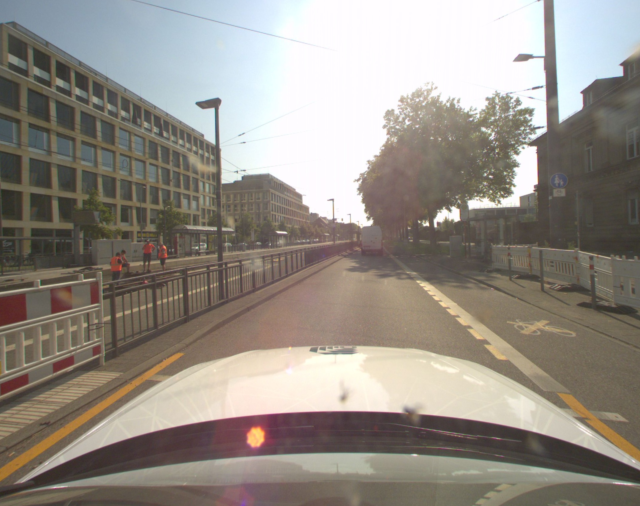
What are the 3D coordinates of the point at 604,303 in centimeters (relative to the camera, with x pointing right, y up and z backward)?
(588, -103, -579)

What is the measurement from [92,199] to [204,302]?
111 ft

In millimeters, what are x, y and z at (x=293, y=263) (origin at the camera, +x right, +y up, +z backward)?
(-1021, -403, -11641)

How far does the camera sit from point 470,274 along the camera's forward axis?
11323mm

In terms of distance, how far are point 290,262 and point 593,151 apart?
23.1 m

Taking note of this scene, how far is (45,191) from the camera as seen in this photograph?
1291 inches

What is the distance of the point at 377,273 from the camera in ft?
40.6

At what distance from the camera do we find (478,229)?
58.0 feet

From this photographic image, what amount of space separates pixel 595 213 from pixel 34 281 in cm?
3186

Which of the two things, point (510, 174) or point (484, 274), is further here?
point (510, 174)

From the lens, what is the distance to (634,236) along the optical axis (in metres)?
16.2

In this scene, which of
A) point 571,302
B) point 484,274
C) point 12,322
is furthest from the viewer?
point 484,274

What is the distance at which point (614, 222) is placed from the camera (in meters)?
17.4

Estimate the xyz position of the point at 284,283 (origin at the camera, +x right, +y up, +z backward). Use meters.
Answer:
(-1.07, -0.95, -9.19)

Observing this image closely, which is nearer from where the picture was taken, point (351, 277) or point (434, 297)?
point (434, 297)

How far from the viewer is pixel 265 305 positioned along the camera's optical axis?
6755mm

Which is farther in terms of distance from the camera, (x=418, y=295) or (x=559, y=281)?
(x=559, y=281)

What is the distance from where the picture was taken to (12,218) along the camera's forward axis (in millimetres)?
30178

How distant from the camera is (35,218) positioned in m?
32.3

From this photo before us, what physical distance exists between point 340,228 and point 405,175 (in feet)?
51.0

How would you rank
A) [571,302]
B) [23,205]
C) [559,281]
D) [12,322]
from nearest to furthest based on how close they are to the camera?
[12,322] → [571,302] → [559,281] → [23,205]

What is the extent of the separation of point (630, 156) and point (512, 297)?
711 inches

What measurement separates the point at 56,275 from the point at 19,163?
1054 inches
